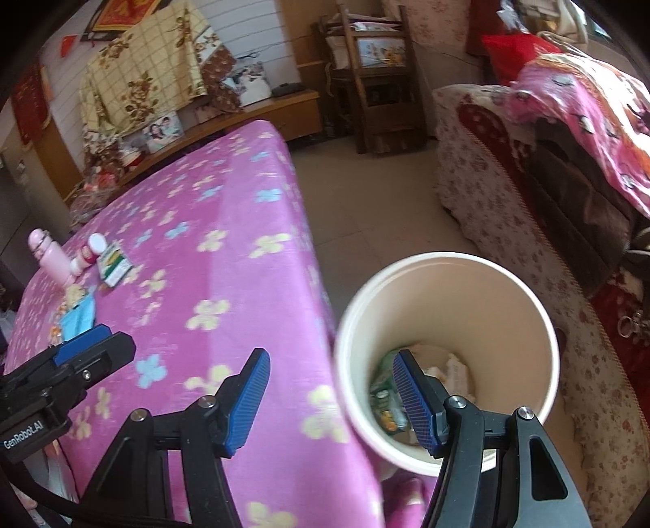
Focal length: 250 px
the spot at x=402, y=330 depth estimate: 16 inches
camera-to-spot at x=508, y=139 distance: 14 inches
camera depth of the bucket at pixel x=521, y=288: 10 inches
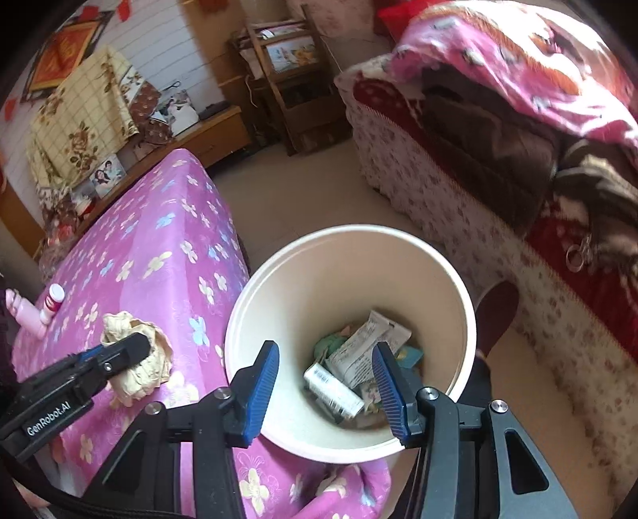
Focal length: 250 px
the wad at pixel x=140, y=382 depth estimate: 5 inches
camera-to-spot at x=447, y=285 distance: 9 inches
camera depth of the printed slip at pixel x=359, y=347: 15 inches
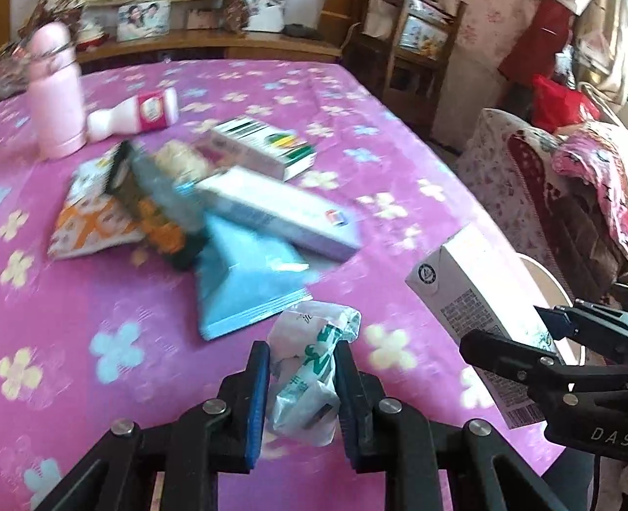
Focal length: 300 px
the orange-patterned packet at pixel x=86, y=215 depth estimate: 7 inches
camera-to-blue wrapper at pixel x=244, y=279 distance: 7 inches
camera depth of the long white box at pixel x=277, y=210: 8 inches
